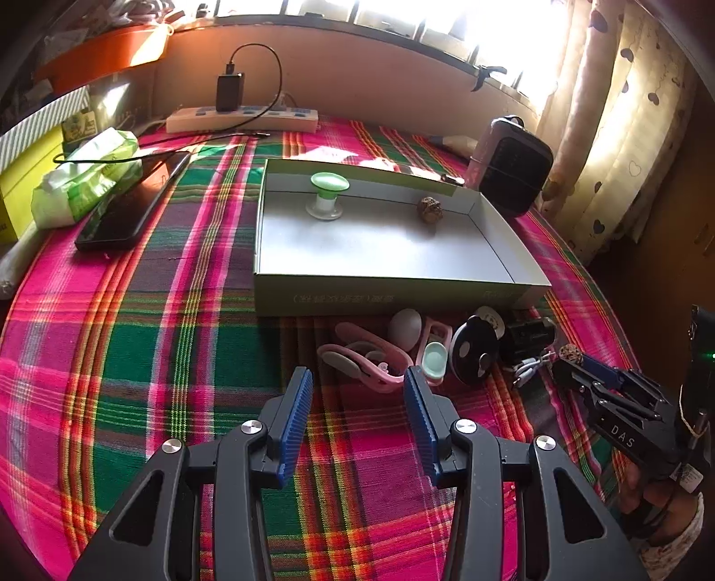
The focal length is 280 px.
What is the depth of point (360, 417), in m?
0.136
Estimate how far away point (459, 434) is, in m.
0.073
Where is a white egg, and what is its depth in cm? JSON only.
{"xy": [405, 325], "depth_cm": 15.5}
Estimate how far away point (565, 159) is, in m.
0.372
